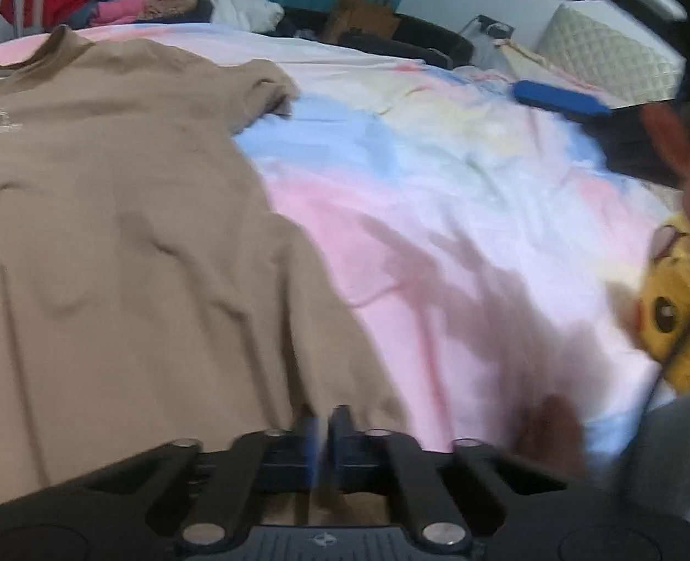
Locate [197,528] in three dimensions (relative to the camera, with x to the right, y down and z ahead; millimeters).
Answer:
(-25, 41, 58)

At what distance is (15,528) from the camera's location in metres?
0.05

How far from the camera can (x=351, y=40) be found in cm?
130.5

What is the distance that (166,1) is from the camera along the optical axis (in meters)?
1.12

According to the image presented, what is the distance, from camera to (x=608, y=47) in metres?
1.17

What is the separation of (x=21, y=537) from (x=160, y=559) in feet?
0.09

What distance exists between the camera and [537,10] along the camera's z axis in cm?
145.1

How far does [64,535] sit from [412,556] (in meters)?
0.06

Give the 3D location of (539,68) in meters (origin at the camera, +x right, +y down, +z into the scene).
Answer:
(0.711, -0.789, 1.279)

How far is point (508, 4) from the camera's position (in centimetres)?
155.5

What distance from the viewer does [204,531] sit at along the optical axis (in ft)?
0.19

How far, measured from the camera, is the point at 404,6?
6.769ft

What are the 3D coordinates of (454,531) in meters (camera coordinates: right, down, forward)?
(0.019, 0.041, 0.059)

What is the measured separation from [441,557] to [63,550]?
0.201 ft

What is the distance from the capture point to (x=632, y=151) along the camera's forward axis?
0.19m
